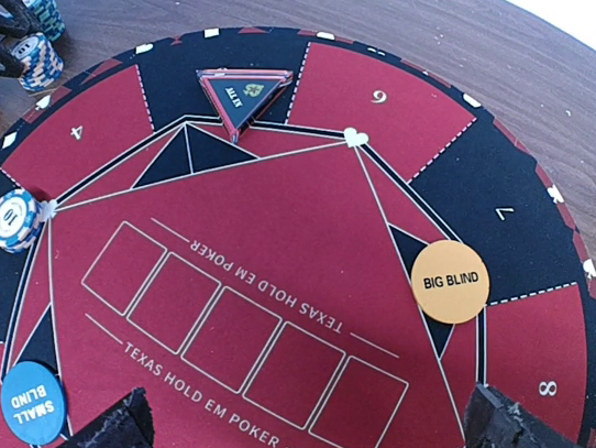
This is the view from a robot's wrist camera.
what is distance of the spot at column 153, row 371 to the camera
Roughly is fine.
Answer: 17 centimetres
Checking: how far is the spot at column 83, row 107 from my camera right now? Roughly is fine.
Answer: 24 centimetres
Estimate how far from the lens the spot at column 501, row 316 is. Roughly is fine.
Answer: 19 centimetres
